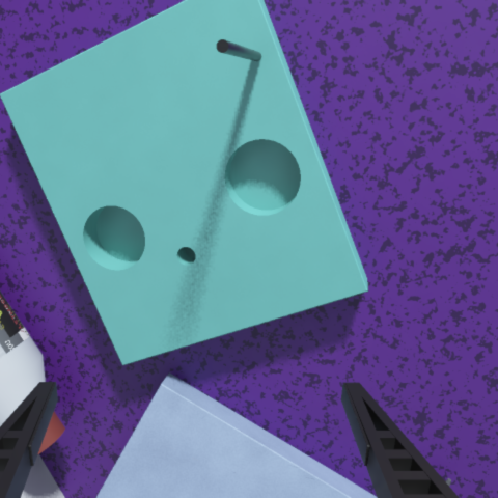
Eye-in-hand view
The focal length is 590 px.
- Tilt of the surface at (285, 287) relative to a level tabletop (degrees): 0 degrees
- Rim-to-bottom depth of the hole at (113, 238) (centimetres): 1.6 cm
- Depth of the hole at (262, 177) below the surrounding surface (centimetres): 1.2 cm
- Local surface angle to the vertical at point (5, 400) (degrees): 46 degrees
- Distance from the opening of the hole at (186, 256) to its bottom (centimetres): 1.3 cm
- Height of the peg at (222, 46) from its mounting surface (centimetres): 6.9 cm
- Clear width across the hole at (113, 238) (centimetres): 3.2 cm
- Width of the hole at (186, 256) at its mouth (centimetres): 0.9 cm
